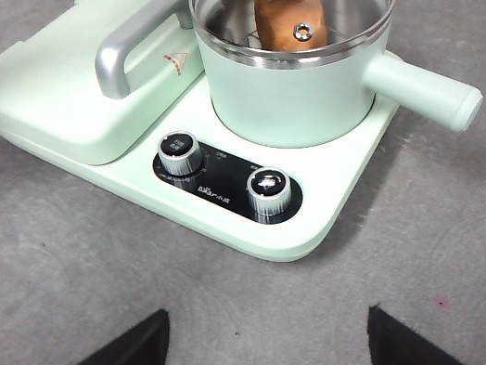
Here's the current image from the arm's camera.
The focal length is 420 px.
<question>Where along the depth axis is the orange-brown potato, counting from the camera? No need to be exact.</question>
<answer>33 cm.</answer>
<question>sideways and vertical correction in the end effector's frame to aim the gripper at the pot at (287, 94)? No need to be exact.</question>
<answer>Right: 2 cm, up: 5 cm.</answer>
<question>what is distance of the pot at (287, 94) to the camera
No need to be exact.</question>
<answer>31 cm.</answer>
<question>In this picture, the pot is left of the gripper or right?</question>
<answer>Right.</answer>
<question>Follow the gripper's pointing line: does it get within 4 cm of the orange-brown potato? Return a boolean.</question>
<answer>False</answer>
